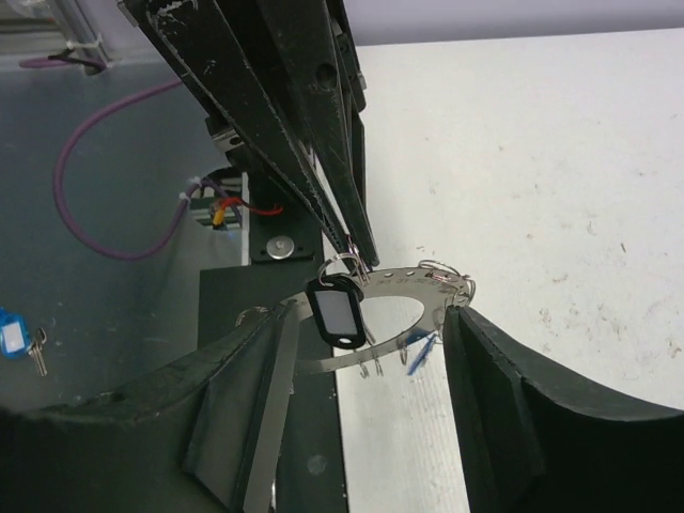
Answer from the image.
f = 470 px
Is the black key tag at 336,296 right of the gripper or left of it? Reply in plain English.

Relative to my fingers, the black key tag at 336,296 is on my left.

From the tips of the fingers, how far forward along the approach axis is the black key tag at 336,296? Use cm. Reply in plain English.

Counting only the direction the gripper points, the black key tag at 336,296 is ahead of the jaw tips by 2.9 centimeters.

